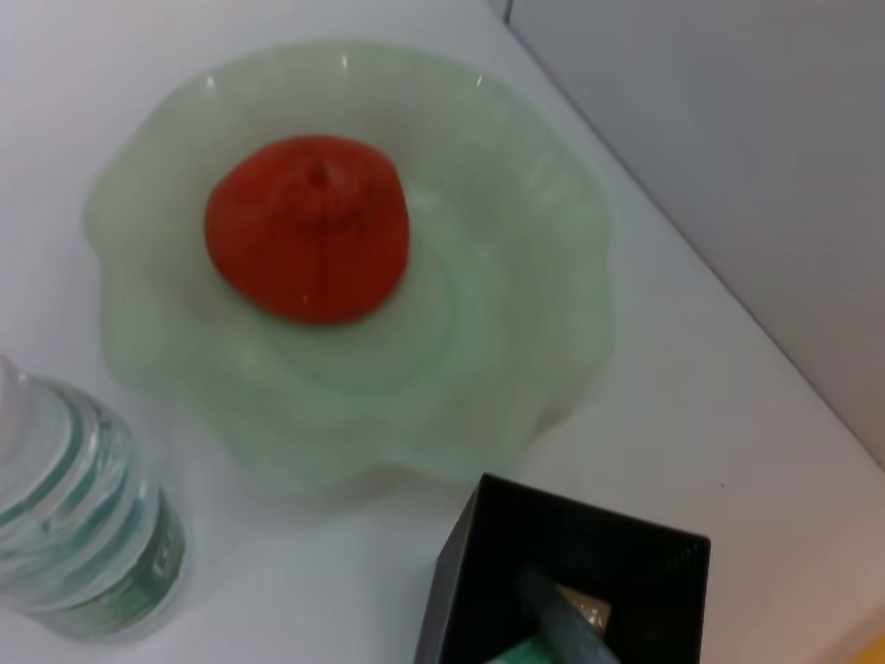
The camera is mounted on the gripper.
**The plate: how wide in centimeters? Roughly is fine.**
22

**Estimate, in the real 3D scene, the distance from the bottle at pixel (85, 524) to the plate at pixel (527, 277). Measure in centimeters. Roughly is fine.**
23

**Give the depth of the bottle relative to the camera. Measure in centimeters. Roughly is fine.**
22

